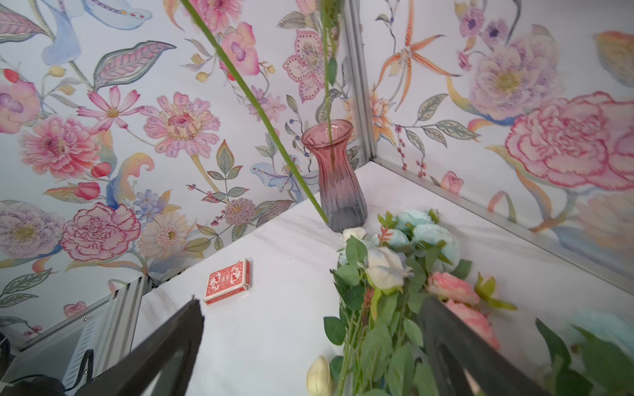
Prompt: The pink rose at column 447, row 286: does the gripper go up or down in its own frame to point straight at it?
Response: down

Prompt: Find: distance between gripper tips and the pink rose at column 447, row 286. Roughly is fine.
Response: 28 cm

